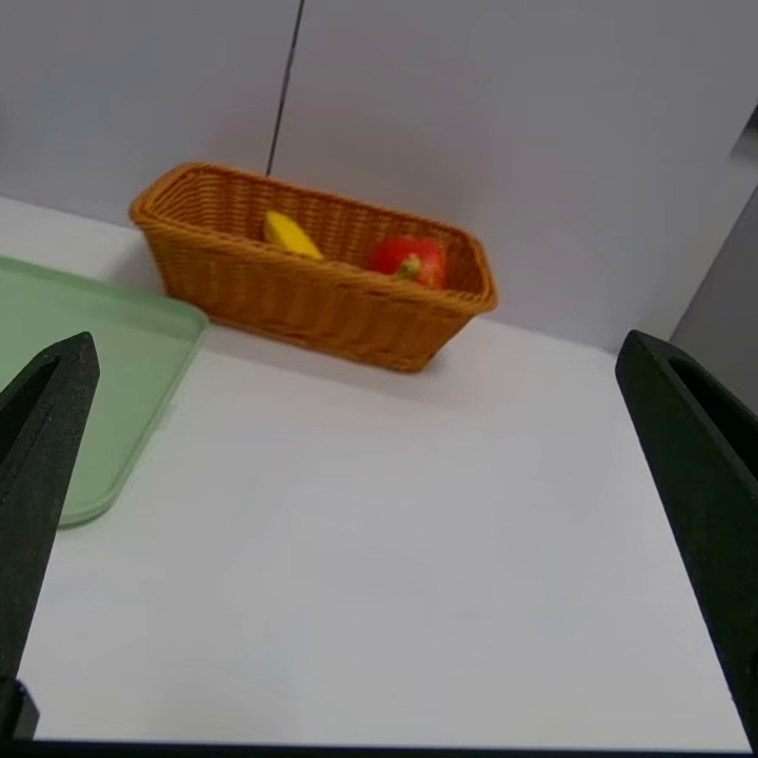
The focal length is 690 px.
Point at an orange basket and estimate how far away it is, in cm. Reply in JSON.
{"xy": [325, 306], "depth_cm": 52.9}
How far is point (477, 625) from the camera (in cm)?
35.3
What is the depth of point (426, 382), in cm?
56.4
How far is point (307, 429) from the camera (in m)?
0.471
